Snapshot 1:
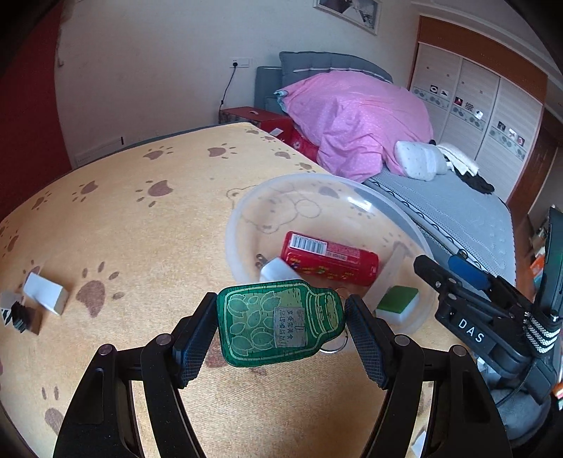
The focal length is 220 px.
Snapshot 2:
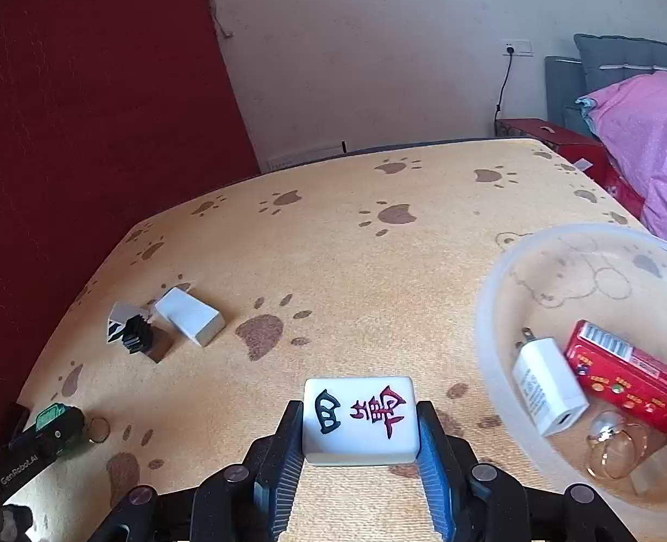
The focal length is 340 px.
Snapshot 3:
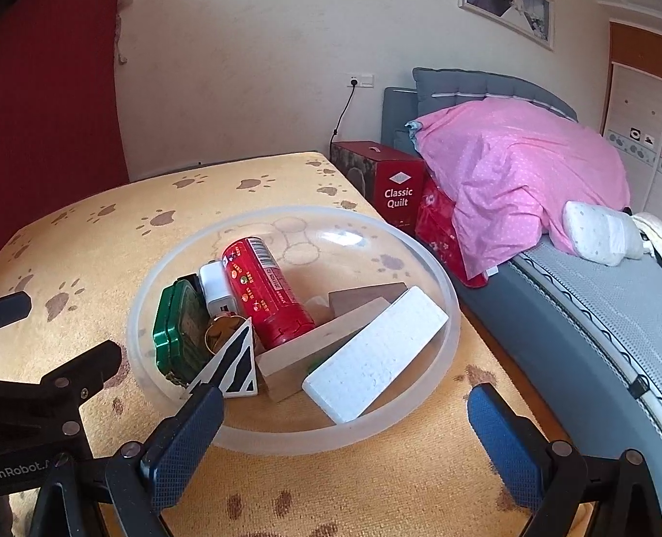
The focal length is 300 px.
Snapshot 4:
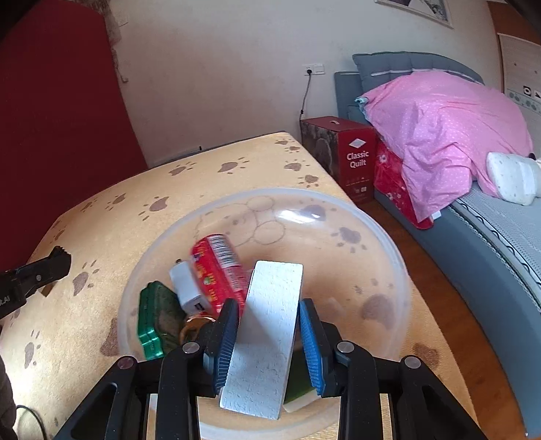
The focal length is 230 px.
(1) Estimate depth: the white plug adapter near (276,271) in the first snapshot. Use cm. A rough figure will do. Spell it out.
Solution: Seventeen centimetres
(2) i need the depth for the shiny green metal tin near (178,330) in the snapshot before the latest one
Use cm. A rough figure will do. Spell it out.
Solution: Fifteen centimetres
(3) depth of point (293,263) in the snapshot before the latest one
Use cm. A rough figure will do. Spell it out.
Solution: Twenty-seven centimetres
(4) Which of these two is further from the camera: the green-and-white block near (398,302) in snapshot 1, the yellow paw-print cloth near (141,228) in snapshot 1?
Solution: The yellow paw-print cloth
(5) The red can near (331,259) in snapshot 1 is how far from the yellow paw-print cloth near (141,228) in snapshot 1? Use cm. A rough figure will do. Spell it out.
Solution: Twenty-two centimetres
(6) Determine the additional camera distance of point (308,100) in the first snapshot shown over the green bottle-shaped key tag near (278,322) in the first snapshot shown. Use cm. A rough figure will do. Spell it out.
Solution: One hundred twelve centimetres
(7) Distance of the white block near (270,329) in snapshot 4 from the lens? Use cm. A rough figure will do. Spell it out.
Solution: Ten centimetres
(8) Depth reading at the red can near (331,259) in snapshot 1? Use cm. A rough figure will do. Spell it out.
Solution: Eighteen centimetres
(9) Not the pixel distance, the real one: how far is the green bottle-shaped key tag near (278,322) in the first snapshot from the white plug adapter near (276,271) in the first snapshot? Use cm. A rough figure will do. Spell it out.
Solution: Eight centimetres
